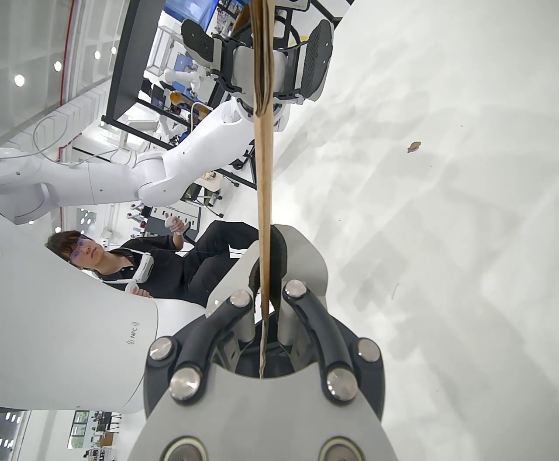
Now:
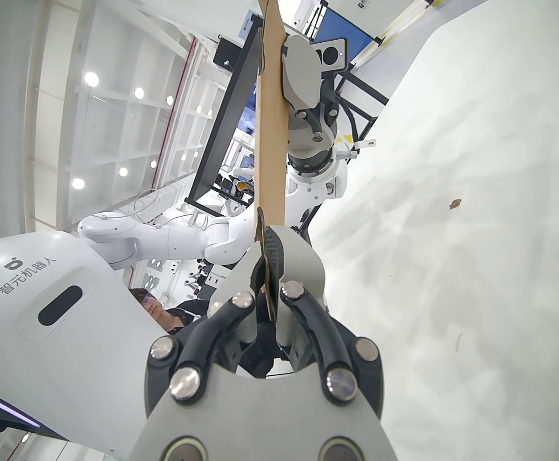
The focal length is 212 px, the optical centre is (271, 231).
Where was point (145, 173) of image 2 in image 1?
[49, 80]
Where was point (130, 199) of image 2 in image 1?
[35, 116]
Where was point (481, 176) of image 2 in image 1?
[448, 118]
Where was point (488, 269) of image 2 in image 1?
[433, 222]
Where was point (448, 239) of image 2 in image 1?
[401, 185]
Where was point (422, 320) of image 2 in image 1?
[364, 262]
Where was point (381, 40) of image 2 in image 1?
out of view
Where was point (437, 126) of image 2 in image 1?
[411, 46]
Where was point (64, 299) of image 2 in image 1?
out of view
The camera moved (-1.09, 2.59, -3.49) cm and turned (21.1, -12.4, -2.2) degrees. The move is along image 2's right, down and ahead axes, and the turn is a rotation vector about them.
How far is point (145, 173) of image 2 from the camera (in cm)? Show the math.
Match in image 1: (49, 80)
Lens distortion: too large to triangulate
Depth ~ 502.9 cm
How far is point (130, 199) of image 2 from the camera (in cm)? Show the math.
Match in image 1: (35, 116)
Lens distortion: too large to triangulate
Depth ~ 487.4 cm
